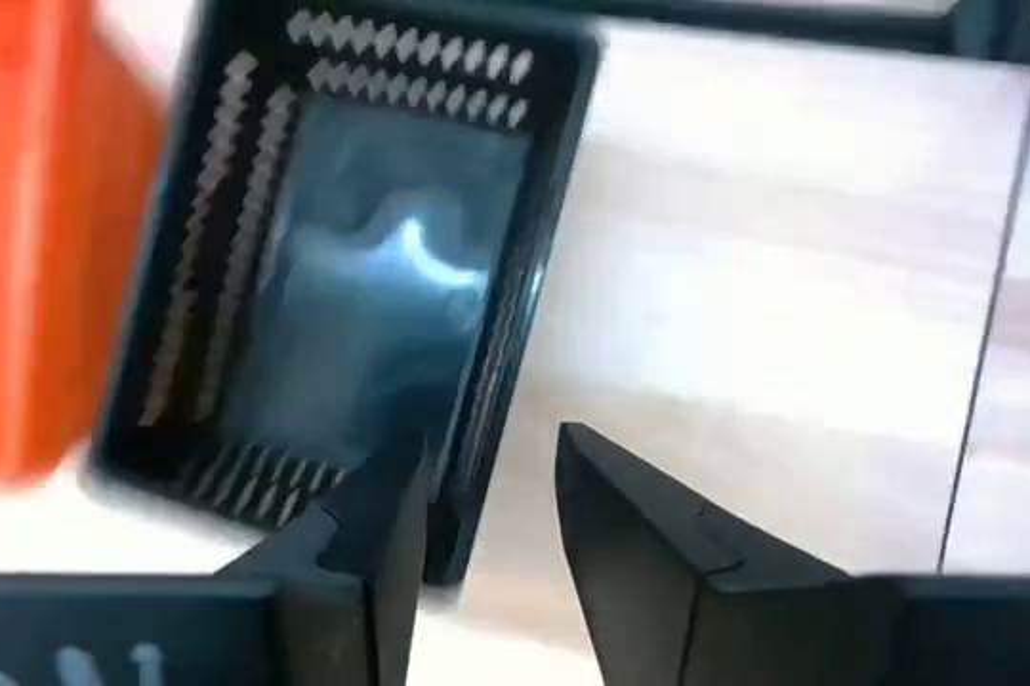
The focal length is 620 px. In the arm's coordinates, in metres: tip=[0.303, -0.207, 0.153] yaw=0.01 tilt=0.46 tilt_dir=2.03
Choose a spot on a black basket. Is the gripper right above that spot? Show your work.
Black basket: pixel (361, 267)
Where the gripper would land: (522, 413)
Offset right in the image ≈ -0.058 m
Offset up in the image ≈ 0.054 m
Image right, in the arm's axes = (cos(yaw), sin(yaw)) = (cos(0.01), sin(0.01)) = (1.000, 0.010)
Image up, in the arm's axes = (-sin(yaw), cos(yaw)) = (-0.010, 1.000)
Move = offset right × image right + offset up × image up = -0.058 × (1.000, 0.010) + 0.054 × (-0.010, 1.000) = (-0.059, 0.053) m
Target = tip + move = (0.303, -0.207) + (-0.059, 0.053) = (0.244, -0.154) m
Length of the move = √((-0.059)² + 0.053²) = 0.079 m
Lined up (within 0.02 m)? 0.079 ≥ 0.02, so no
